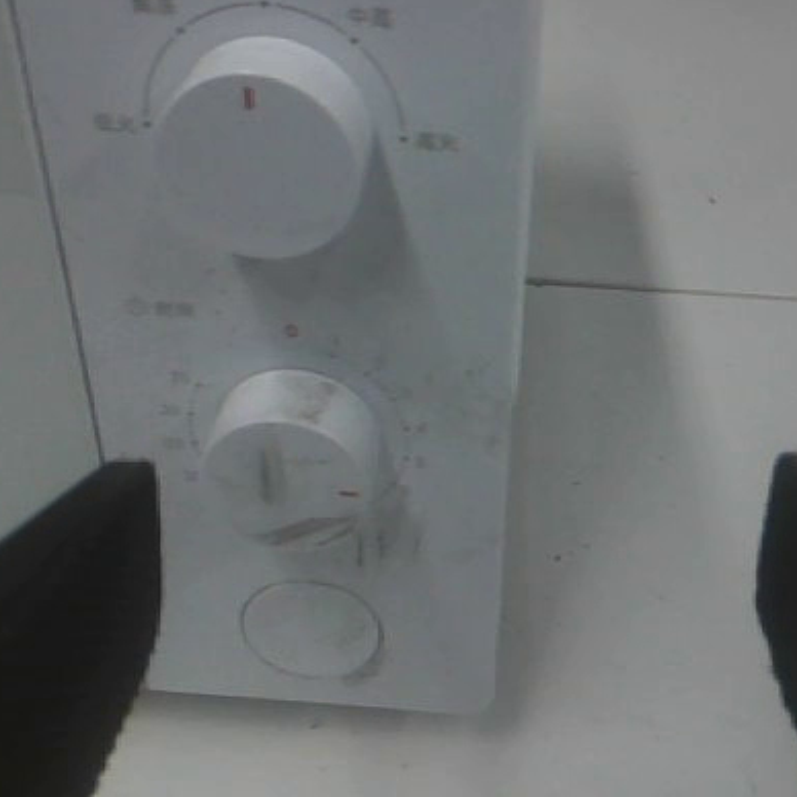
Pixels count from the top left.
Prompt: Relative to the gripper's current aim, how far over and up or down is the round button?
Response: Adjust 3.6 centimeters to the left and 10.6 centimeters down.

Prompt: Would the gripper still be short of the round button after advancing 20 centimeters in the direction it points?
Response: No.

